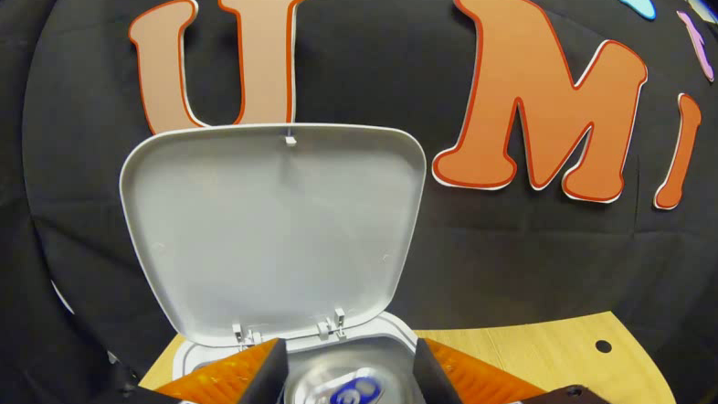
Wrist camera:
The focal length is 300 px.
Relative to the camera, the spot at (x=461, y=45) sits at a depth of 0.285 meters.
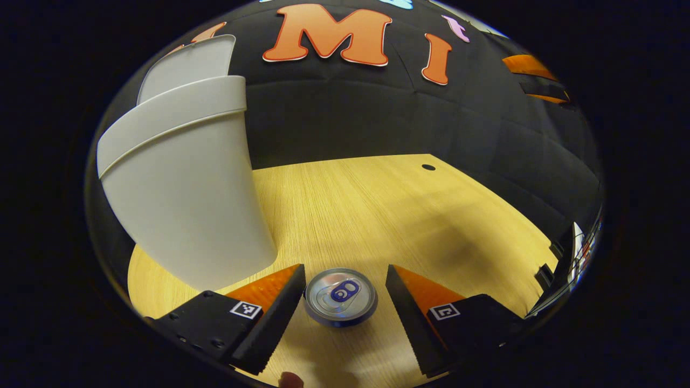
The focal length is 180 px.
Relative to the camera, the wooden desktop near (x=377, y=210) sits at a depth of 0.372 meters.
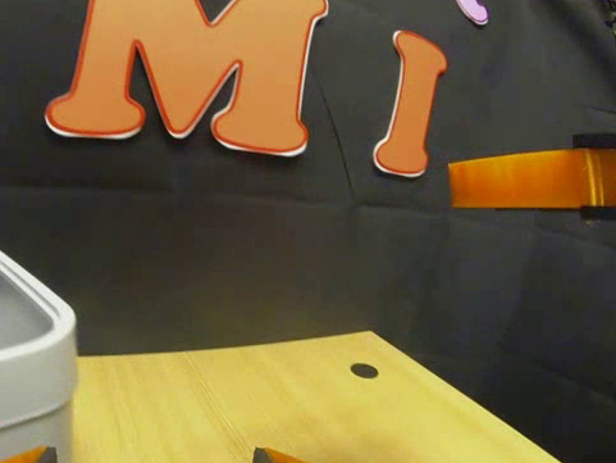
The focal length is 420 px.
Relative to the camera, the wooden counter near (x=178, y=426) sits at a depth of 0.453 meters.
